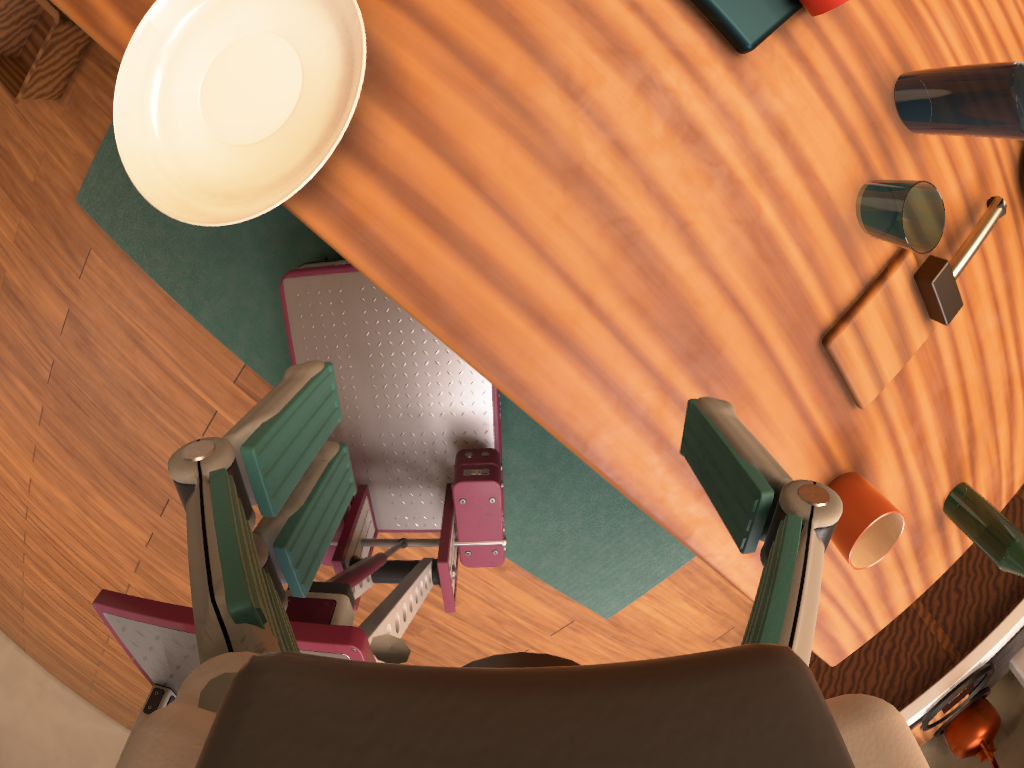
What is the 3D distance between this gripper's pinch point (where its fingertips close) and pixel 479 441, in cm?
115.1

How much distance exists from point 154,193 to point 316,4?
207mm

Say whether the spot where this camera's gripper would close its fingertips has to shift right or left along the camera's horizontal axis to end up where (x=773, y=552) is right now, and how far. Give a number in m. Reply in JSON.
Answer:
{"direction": "right", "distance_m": 0.049}

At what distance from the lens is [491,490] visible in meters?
1.146

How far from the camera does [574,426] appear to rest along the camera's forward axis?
469mm

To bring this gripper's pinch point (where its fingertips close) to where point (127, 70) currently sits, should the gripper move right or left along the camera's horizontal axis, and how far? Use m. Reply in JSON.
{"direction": "left", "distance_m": 0.332}

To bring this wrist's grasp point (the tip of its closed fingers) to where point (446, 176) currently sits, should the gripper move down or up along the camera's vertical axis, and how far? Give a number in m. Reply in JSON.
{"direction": "up", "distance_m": 0.187}

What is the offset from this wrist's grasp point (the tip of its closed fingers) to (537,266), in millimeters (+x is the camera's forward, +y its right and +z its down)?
(275, 21, -116)

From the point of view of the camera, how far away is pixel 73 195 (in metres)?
1.119

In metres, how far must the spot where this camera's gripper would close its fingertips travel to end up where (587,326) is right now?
0.312

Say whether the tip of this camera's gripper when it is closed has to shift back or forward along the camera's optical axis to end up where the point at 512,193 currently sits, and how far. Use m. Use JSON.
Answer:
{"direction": "forward", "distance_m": 0.249}

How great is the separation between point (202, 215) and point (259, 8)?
0.620ft

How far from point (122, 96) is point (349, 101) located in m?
0.222

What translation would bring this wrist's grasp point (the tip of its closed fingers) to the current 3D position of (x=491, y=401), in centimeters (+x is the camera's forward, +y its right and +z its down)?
(109.6, -5.2, 2.8)

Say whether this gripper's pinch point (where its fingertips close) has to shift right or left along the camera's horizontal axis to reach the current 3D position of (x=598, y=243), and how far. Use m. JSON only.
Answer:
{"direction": "right", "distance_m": 0.073}

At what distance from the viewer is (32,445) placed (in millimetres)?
1493

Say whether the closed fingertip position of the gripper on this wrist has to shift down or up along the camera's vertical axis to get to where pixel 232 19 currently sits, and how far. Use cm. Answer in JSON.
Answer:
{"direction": "up", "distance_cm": 33.1}

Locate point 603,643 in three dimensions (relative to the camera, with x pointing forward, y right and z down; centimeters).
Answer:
(200.5, 42.3, 119.9)

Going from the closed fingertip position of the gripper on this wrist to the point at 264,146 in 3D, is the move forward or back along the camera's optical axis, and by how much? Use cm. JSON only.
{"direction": "forward", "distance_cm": 21.0}

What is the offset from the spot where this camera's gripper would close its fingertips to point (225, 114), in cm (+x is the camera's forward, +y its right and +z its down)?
(19.7, -25.1, -25.1)
